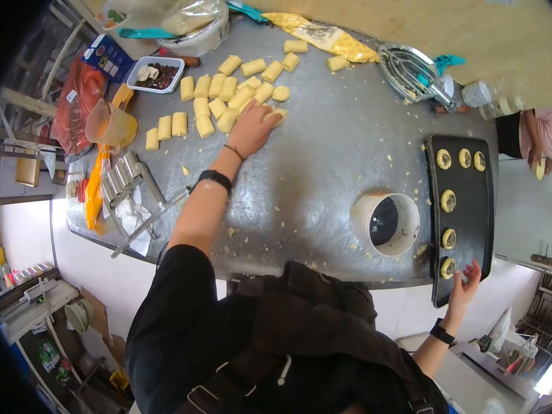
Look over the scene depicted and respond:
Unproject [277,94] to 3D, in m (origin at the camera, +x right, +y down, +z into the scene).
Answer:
(-0.002, -0.272, 0.465)

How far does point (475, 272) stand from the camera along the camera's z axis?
32.1 centimetres

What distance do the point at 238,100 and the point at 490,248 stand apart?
108.5 centimetres

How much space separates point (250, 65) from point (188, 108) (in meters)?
0.199

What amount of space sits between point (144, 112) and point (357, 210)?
2.190 feet

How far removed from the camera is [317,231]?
542mm

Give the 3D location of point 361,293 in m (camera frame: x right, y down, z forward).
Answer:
(0.207, 0.217, 0.469)

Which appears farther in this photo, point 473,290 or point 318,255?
point 318,255

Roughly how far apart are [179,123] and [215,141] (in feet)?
0.368

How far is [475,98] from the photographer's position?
18.57 inches

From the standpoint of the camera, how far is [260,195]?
530 millimetres

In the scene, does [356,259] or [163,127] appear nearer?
[163,127]

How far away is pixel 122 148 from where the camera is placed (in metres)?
0.495

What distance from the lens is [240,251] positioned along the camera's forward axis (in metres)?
0.534

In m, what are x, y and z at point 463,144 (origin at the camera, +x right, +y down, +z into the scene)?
(0.669, -0.234, 0.524)

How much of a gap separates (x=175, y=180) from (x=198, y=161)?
0.081 m

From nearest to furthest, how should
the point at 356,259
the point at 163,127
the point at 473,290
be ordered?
the point at 473,290
the point at 163,127
the point at 356,259

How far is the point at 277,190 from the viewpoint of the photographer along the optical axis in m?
0.529

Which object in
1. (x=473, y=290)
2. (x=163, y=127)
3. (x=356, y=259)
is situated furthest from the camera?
(x=356, y=259)

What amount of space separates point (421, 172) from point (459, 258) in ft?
1.246

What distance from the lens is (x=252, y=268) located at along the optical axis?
0.534 m

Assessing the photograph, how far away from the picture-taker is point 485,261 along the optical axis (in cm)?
55.0

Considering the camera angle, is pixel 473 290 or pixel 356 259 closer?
pixel 473 290
